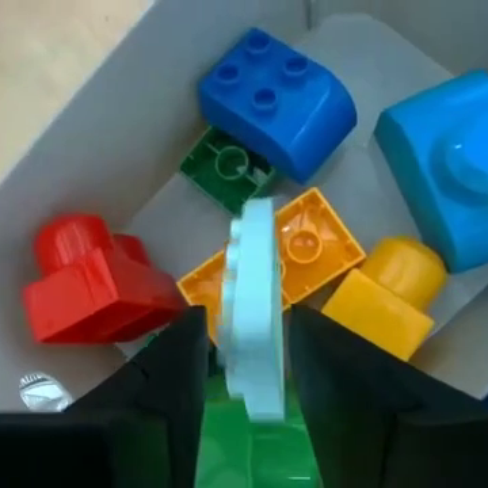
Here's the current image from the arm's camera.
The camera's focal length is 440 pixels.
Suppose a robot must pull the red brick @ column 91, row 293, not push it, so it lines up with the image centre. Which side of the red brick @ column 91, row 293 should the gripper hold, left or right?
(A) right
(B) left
A
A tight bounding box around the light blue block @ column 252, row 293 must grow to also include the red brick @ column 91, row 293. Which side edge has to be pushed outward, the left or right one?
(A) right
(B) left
B
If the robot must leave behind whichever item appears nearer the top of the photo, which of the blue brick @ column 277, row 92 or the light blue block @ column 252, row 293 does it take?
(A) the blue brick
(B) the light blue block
B
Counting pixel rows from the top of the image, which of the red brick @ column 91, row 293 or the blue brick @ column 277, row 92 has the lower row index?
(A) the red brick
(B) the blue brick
B
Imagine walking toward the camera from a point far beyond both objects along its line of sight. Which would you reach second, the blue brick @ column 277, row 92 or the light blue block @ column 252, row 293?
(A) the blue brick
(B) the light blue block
B
